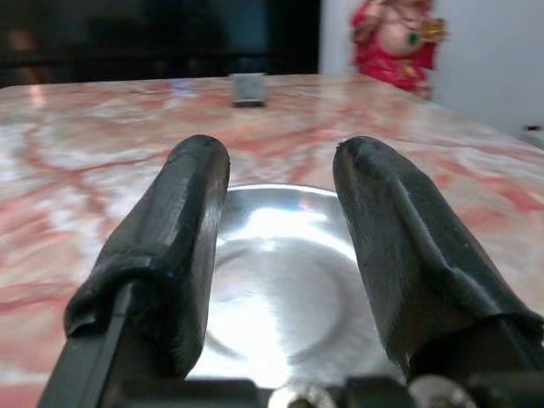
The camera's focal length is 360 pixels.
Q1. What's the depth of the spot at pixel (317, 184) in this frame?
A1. approx. 0.369 m

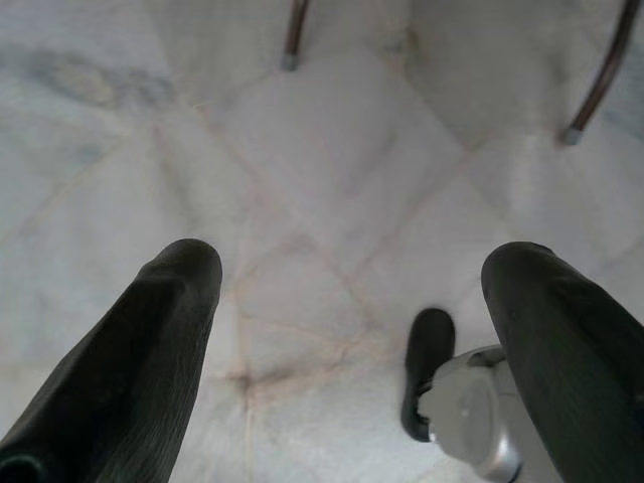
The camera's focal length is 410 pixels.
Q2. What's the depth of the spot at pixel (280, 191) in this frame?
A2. approx. 0.641 m

